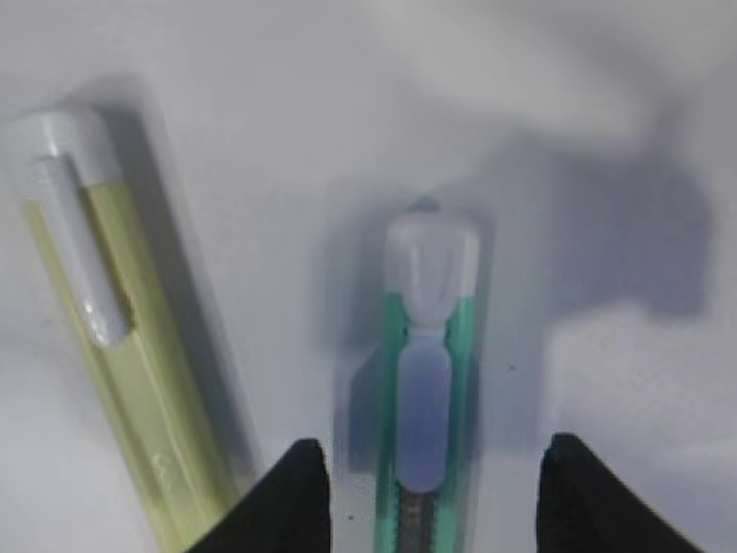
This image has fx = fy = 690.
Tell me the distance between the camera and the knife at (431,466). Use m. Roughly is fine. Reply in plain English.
The distance between the lens and the knife at (431,466) is 0.12 m.

